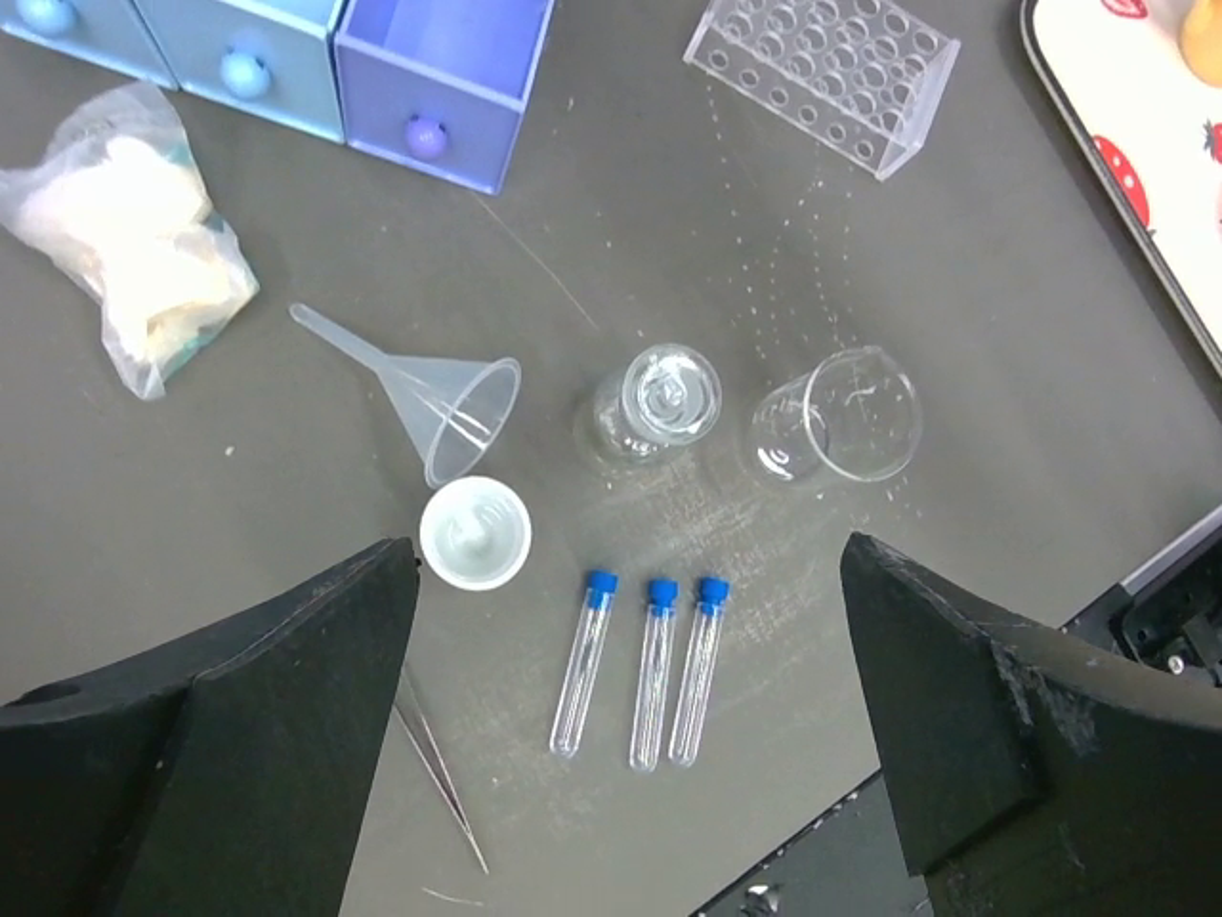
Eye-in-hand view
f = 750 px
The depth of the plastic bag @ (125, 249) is 28.3 centimetres.
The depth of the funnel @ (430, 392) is 29.7 centimetres.
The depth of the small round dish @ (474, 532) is 31.0 centimetres.
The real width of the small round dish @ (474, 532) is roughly 4.5 centimetres.
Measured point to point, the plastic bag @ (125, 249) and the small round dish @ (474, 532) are 17.2 centimetres apart.
